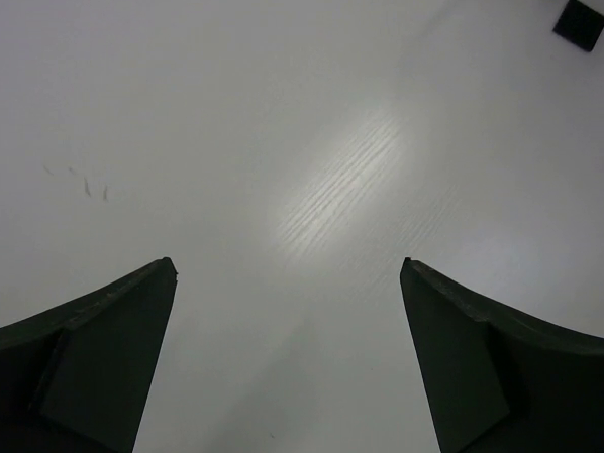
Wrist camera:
Let me check the distance from the point at column 186, row 85 to the point at column 574, row 105. Give it in mm.
404
Along the viewing direction, how far away is the point at column 386, row 254, in mm?
372
Does the point at column 186, row 85 sit beyond the 850 mm mark from the camera?
no
Could you estimate how far the point at column 574, row 105 is from the camera, in mm?
415
Find the depth of the point at column 429, row 212. Give it in mm.
382
What's the distance from my viewpoint to the point at column 77, row 163, in mm?
359
